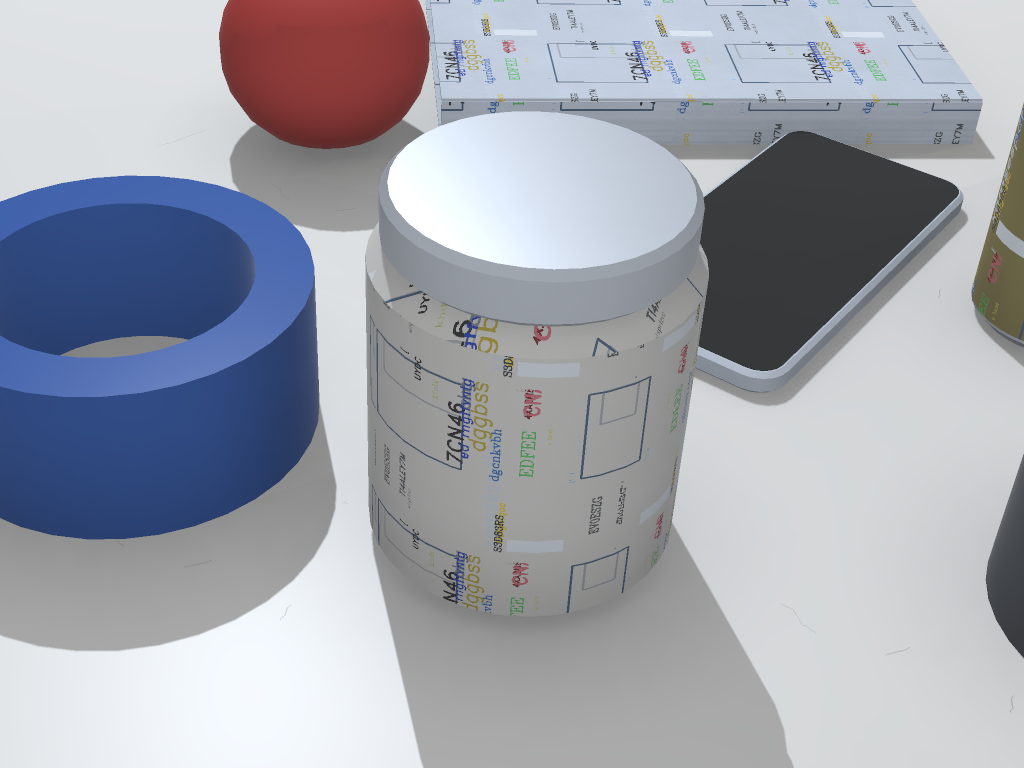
The camera sees the phone located at <806, 251> at a depth of 51.6 cm.
The camera sees the jar located at <530, 358> at a depth of 33.0 cm.
The camera sees pixel <725, 688> at a depth of 37.1 cm.
The camera sees pixel <409, 14> at a depth of 54.3 cm.
The camera sees pixel <370, 204> at a depth of 54.3 cm.
The camera sees pixel <362, 497> at a depth of 41.9 cm.
The camera is separated from pixel <488, 517> by 36.0 cm.
